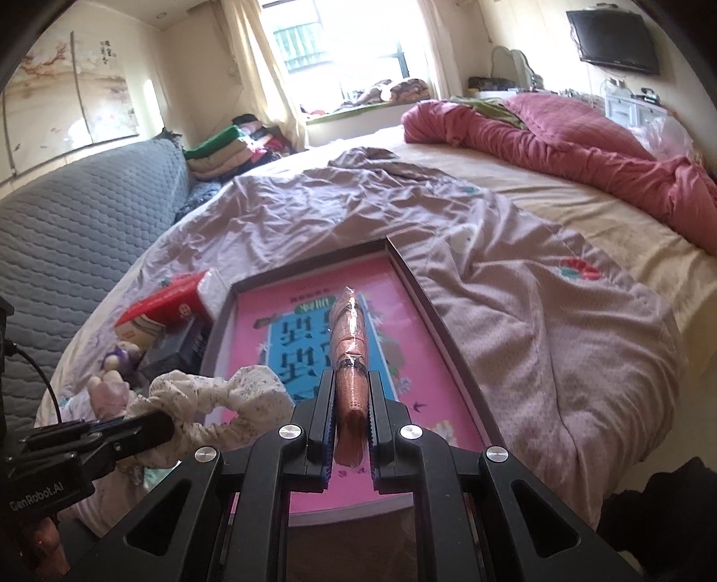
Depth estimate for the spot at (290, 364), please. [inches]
I'd estimate 10.3 inches.
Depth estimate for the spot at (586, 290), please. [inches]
I'd estimate 8.3 inches.
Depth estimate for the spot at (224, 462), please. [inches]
I'd estimate 2.6 inches.
